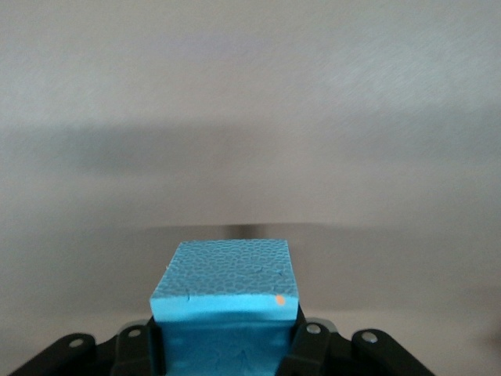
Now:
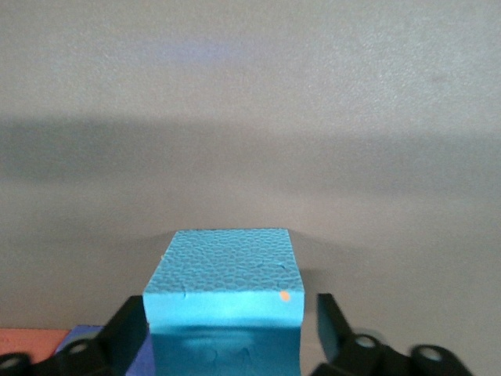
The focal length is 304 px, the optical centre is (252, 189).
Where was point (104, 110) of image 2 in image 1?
[40, 286]
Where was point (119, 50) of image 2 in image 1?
[44, 251]
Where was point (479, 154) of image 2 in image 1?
hidden
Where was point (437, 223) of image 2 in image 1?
hidden
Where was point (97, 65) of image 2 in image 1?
[32, 261]
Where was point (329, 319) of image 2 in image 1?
on the gripper
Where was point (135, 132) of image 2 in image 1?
[62, 297]
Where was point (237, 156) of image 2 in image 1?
[129, 308]
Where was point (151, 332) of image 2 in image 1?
moved
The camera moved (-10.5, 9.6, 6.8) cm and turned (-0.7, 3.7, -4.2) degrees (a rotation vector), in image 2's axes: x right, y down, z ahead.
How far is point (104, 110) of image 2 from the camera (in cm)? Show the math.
Match in image 1: (40, 286)
Lens distortion: small
Corrected for the turn = (40, 286) rotated by (0.7, -3.7, 4.2) degrees = (3, 269)
Disparity in y = 269 - 110 = 159 px
Pixels from centre = 269 - 189 = 80 px
Depth = (focal length * move down - pixels from centre * move ahead) / disparity = (304 * 9.6 - 80 * 6.8) / 159 = (2918.4 - 544) / 159 = 2374.4 / 159 = 14.9 cm
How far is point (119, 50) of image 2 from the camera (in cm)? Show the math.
Match in image 1: (44, 251)
Lens distortion: small
Corrected for the turn = (44, 251) rotated by (0.7, -3.7, 4.2) degrees = (10, 233)
Disparity in y = 233 - 50 = 183 px
Pixels from centre = 233 - 189 = 44 px
Depth = (focal length * move down - pixels from centre * move ahead) / disparity = (304 * 9.6 - 44 * 6.8) / 183 = (2918.4 - 299.2) / 183 = 2619.2 / 183 = 14.3 cm
